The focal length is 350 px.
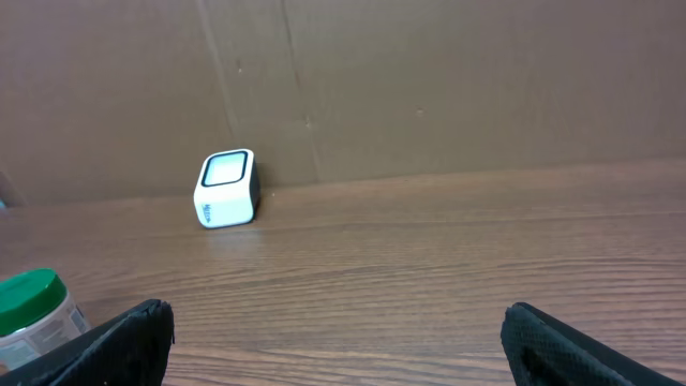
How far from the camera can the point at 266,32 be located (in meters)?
0.565

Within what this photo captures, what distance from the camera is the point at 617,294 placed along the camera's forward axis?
322 mm

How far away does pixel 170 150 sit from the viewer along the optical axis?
0.688m

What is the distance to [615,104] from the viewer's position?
53.1 cm

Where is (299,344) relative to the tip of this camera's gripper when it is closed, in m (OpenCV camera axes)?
(-0.038, 0.109, 0.231)

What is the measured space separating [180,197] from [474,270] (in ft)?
1.899

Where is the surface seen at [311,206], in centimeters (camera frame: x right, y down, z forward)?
(-4.8, 2.5, 58.5)

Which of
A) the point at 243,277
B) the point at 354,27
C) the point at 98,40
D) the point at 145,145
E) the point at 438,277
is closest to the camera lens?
the point at 438,277

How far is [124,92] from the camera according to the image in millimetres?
650

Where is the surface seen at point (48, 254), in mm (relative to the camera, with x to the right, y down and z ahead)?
(-480, 104, 568)

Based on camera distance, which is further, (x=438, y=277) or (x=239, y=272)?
(x=239, y=272)

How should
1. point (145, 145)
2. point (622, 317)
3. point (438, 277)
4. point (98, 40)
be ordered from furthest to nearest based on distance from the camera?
point (145, 145), point (98, 40), point (438, 277), point (622, 317)

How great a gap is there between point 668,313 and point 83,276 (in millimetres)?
679

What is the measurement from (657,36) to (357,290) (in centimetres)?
54.8

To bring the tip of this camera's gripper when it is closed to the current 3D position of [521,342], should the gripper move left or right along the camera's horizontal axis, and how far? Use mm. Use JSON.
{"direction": "right", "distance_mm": 45}

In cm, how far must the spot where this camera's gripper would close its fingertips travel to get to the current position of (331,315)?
27.4

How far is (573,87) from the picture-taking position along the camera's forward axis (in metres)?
0.530

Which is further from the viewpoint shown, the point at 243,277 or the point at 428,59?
the point at 428,59

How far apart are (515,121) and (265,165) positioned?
44.7 cm

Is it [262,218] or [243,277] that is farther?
[262,218]

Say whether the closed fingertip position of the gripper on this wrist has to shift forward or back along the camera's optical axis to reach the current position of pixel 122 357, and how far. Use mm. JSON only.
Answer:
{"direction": "back", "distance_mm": 21}

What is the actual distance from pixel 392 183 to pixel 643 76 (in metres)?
0.403

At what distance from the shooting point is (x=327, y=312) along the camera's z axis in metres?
0.357

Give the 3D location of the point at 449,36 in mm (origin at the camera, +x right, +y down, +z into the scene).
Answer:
(167, -236, 528)

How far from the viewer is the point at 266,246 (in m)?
0.493

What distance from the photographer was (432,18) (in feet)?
1.708

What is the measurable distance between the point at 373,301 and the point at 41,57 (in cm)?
75.6
